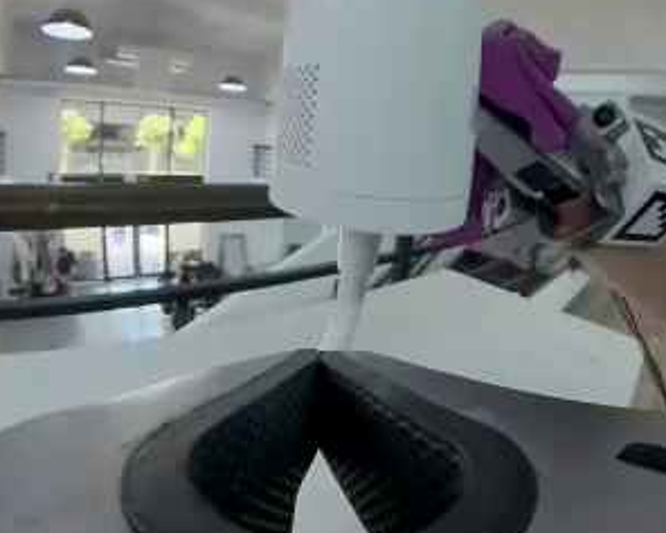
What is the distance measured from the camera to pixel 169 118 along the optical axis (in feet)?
20.502

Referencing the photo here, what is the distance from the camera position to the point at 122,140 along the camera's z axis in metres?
5.985

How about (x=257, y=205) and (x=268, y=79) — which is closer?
(x=257, y=205)

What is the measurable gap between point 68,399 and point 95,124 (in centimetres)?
745.4

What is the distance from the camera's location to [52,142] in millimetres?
5323

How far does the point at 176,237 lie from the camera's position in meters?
8.518

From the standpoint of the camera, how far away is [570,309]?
2841mm

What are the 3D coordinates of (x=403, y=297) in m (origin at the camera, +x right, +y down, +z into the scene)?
(0.189, 0.087, 0.924)

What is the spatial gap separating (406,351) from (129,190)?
2.064 feet

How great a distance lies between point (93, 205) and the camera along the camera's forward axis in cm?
52.5

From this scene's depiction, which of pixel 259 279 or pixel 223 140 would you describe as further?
pixel 223 140

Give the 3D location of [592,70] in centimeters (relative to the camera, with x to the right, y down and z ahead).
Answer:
(297.5, -199.5, 288.7)

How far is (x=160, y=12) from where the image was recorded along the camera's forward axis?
4.469 m

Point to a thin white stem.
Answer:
(347, 282)

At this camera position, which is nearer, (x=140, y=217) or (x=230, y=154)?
(x=140, y=217)

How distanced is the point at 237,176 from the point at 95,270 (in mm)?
4104

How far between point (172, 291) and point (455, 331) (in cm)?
64.9

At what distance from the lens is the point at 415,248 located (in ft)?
4.091
